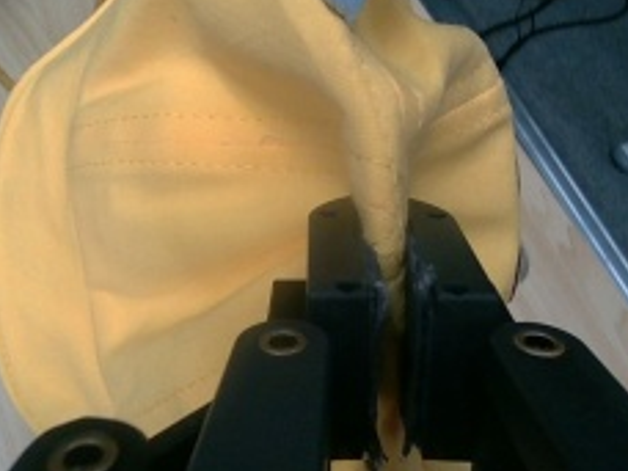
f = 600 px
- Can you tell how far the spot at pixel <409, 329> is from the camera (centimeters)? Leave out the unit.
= 8.9
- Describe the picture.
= A black gripper pinches a fold of a yellow fabric item, possibly a hat, above a light wood-look surface, with a dark blue-grey area and black cables in the corner.
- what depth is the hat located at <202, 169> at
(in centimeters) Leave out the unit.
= 14.5
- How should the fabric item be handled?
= Grip a fold firmly and lift gently.
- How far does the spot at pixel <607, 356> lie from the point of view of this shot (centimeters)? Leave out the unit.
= 46.1
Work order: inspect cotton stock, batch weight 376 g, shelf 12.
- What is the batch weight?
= 376 g
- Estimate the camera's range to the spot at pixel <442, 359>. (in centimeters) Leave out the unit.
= 7.9
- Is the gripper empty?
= No, it's holding fabric.
